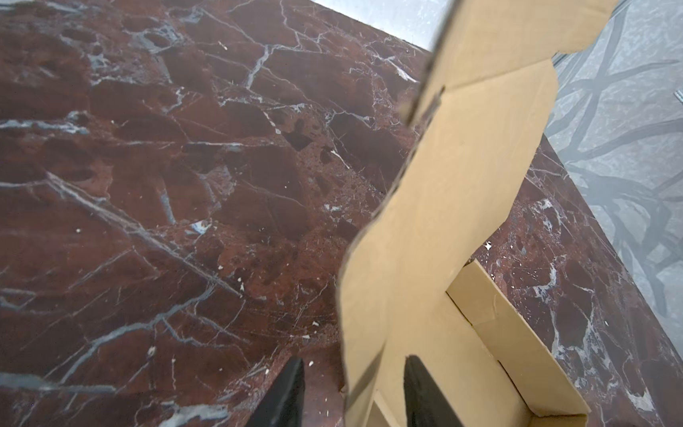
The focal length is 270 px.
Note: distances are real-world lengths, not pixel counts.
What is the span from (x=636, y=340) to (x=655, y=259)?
0.215m

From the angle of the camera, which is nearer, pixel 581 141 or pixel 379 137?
pixel 379 137

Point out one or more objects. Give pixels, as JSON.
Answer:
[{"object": "lid", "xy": [471, 166]}]

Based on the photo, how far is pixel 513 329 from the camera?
0.782 ft

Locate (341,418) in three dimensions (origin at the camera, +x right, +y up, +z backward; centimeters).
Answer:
(0.1, -13.4, -18.6)

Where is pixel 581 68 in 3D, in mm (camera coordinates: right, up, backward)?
(573, 325, -617)

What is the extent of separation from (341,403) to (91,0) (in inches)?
15.18

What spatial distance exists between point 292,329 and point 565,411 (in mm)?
254

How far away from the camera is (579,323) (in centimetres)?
35.5

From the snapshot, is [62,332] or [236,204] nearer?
[62,332]

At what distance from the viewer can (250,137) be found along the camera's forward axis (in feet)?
0.863

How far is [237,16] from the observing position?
0.333m

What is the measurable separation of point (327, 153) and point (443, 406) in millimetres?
255

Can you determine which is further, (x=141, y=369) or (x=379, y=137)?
(x=379, y=137)

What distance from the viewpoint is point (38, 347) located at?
14.7 centimetres

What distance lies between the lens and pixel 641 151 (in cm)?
52.6

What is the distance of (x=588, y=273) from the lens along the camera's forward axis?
1.404 ft

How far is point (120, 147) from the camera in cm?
20.9
